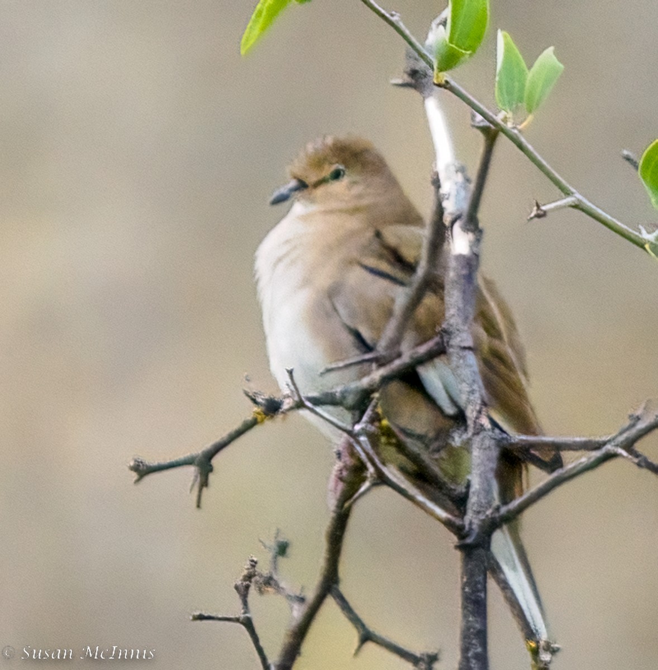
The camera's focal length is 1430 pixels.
Input: Roughly how long would you say the bird located at 355,308 is?
A. 95 mm
B. 303 mm
C. 170 mm
D. 54 mm
Output: C
Input: gripper aperture needed for the bird located at 355,308?
A. 35 mm
B. 154 mm
C. 74 mm
Output: C
Input: What is the depth value of the bird located at 355,308?
A. 446 mm
B. 1926 mm
C. 4003 mm
D. 927 mm
Output: A
